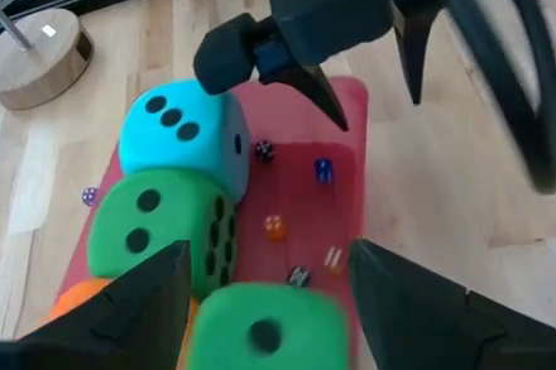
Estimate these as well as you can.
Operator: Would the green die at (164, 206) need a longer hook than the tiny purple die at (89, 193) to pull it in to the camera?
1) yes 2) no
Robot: 2
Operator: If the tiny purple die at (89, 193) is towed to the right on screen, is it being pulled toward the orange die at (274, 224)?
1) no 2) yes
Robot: 2
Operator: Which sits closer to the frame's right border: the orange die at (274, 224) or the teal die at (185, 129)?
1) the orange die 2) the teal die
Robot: 1
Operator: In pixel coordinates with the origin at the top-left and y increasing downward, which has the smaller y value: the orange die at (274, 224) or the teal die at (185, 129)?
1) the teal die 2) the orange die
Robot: 1
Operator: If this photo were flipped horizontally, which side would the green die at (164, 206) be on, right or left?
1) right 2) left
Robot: 1
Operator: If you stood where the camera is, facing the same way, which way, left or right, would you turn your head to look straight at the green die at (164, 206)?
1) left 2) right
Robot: 1
